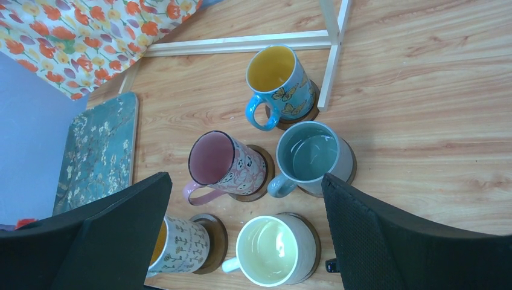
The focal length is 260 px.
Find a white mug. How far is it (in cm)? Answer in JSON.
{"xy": [276, 246], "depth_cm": 42.4}
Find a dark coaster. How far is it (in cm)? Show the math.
Location: (208, 220)
Edges: (207, 214), (211, 271)
Size in pixels = sqrt((211 - 207)**2 + (271 - 214)**2) = 57 px
True size ~ 10.2 cm
Distance = focal length * true size / size in pixels = 260 * 10.2 / 57 = 46.5 cm
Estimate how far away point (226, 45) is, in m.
0.611
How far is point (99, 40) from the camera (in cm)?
64.0
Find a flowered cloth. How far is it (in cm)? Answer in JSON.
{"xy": [77, 40], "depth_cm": 62.3}
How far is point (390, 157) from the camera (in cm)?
39.9
